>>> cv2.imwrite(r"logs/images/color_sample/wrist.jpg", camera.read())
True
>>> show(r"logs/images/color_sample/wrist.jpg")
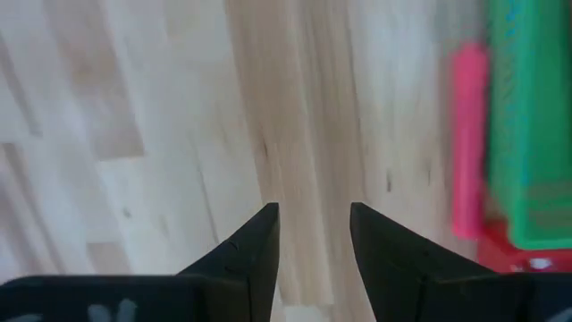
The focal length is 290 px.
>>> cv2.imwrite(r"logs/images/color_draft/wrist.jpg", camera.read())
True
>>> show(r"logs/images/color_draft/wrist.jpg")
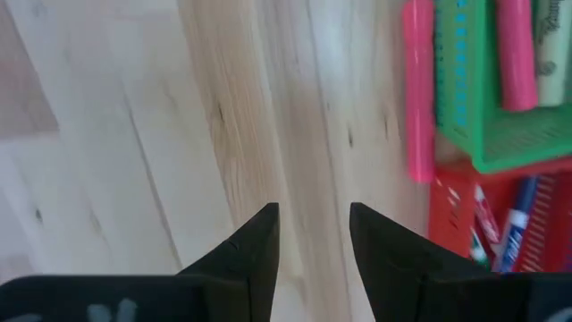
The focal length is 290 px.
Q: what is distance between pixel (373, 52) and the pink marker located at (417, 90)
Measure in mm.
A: 37
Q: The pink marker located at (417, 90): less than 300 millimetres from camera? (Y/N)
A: Y
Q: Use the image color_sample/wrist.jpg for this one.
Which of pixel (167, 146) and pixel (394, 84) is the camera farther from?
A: pixel (167, 146)
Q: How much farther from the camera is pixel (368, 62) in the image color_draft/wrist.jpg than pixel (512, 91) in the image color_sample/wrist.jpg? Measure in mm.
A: 53
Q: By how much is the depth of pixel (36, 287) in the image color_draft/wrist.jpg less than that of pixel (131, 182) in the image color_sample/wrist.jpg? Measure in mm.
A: 202
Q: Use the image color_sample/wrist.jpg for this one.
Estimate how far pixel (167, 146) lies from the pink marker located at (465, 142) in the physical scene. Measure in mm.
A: 206
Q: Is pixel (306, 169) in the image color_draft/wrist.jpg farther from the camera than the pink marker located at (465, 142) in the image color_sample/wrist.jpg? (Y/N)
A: Y
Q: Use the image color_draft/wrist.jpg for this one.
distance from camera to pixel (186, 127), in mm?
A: 186
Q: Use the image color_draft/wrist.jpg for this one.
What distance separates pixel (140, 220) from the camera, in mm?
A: 199
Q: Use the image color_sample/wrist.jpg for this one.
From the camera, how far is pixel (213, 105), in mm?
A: 208
